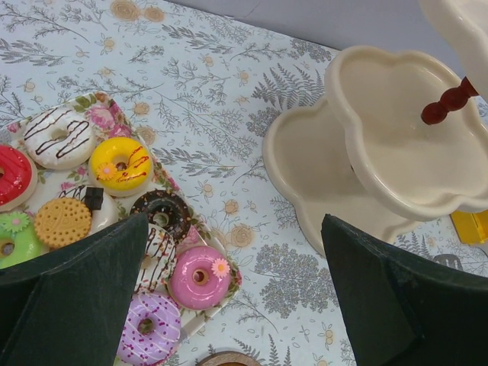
end effector advance needed to reach the floral tray located at 101,110: 224mm
forward gripper travel left to the yellow donut located at 120,165: 145mm
fingertips to the pink donut located at 195,287 along approach axis: 35mm
the red donut located at 17,168 along-axis offset from the jaw tips: 116mm
the chocolate donut located at 166,210 distance (gripper tips): 195mm
